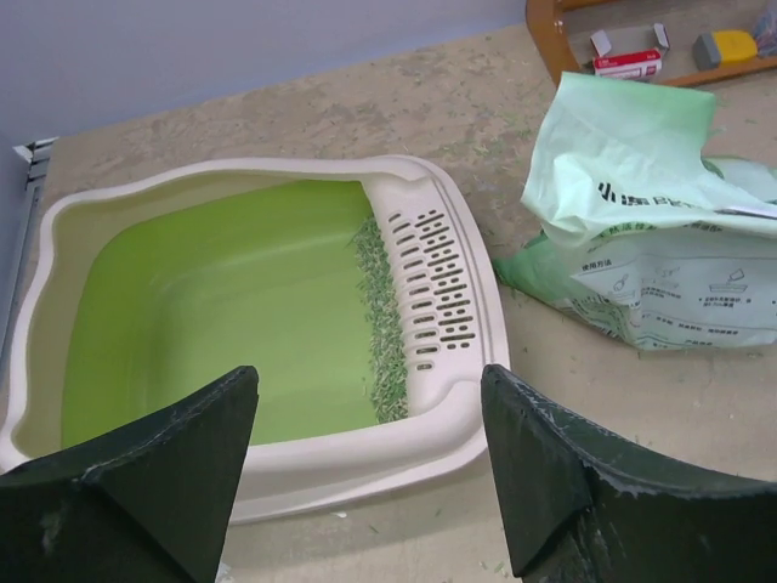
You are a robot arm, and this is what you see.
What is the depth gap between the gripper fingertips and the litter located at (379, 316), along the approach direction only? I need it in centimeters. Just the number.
20.5
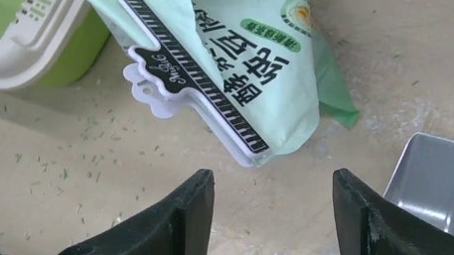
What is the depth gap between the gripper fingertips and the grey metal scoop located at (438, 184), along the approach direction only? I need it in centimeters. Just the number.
9.8
